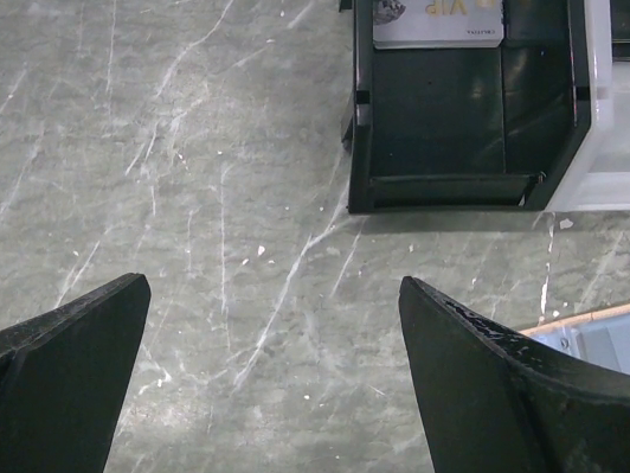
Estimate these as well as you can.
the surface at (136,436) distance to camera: 12.0 inches
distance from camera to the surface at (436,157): 12.3 inches
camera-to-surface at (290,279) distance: 12.3 inches
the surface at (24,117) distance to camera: 12.1 inches
